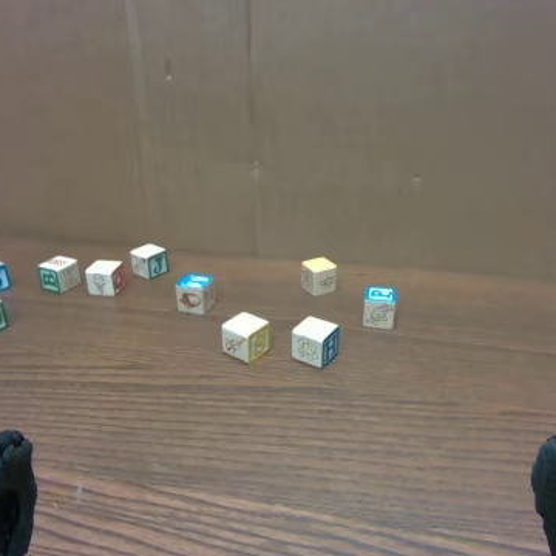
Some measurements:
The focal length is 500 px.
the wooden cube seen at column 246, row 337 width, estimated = 1.6 inches
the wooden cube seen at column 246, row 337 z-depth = 16.9 inches
